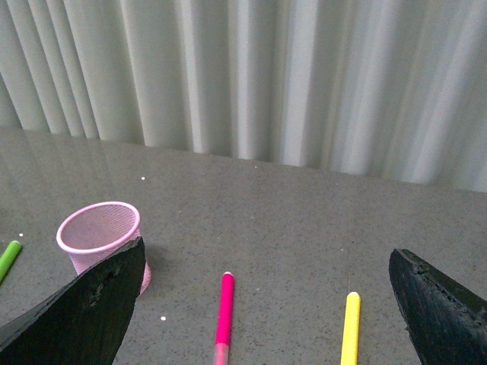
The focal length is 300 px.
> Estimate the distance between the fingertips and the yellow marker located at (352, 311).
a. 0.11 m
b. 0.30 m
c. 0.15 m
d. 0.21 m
b
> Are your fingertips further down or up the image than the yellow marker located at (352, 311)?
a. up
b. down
a
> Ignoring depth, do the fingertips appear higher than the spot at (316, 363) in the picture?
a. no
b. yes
b
